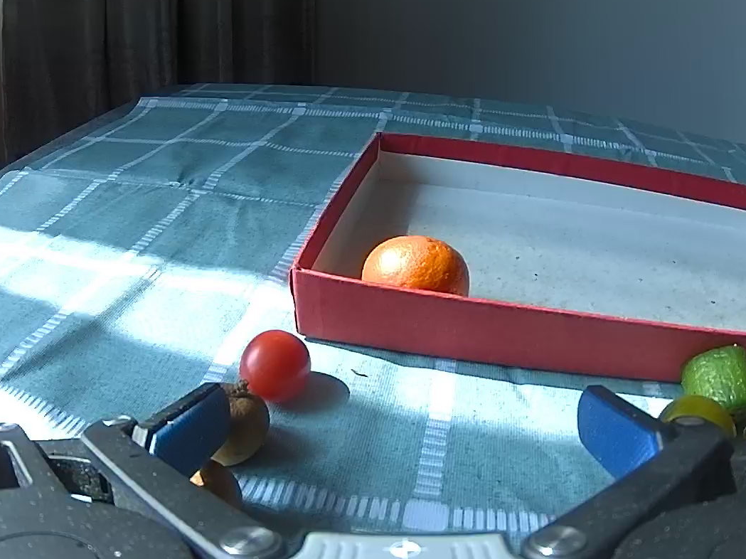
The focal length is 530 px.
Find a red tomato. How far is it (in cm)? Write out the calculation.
Pixel: (274, 362)
Edges: (245, 350), (306, 381)
Size in the image = sqrt((306 - 245)^2 + (381 - 350)^2) = 68 px
Actual size ≈ 2.5 cm
Distance = focal length * actual size / size in the image = 530 * 2.5 / 68 = 19.5 cm
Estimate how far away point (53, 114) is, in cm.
73.3
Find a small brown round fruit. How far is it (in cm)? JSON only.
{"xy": [249, 419], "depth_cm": 15.5}
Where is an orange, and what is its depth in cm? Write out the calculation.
Pixel: (419, 262)
Edges: (368, 255), (467, 269)
Size in the image = sqrt((467 - 368)^2 + (269 - 255)^2) = 100 px
Actual size ≈ 4.0 cm
Distance = focal length * actual size / size in the image = 530 * 4.0 / 100 = 21.2 cm
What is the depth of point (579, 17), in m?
1.028
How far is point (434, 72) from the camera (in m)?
1.211
